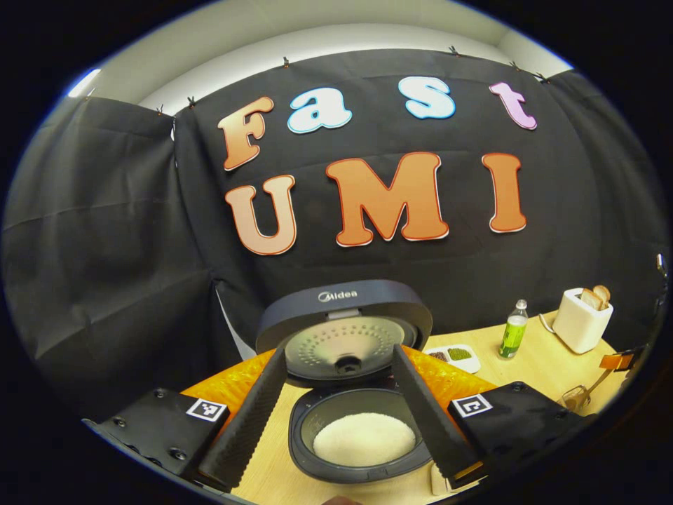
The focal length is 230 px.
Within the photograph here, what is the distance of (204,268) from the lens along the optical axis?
0.89m

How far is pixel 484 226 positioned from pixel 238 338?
1212 mm

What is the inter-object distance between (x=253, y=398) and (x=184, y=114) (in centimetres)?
136.8

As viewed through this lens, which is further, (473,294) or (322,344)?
(473,294)

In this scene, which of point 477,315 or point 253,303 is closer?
point 477,315

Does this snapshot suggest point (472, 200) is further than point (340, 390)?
Yes

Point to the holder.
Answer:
[574,398]

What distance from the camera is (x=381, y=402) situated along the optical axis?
320 mm

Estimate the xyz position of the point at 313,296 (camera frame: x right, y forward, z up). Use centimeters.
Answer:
(-2.3, 22.0, -5.0)

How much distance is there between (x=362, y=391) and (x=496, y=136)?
0.90 metres

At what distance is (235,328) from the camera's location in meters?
0.99

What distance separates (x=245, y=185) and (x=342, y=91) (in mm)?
563

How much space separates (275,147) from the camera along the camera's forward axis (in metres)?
0.73

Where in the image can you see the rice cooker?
(359, 463)

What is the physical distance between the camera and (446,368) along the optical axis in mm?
100

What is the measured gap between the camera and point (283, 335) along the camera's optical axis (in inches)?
8.77

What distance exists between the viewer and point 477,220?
607 mm

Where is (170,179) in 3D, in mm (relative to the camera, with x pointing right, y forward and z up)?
(-741, 755, 376)

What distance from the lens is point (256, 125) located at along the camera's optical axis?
2.384 ft
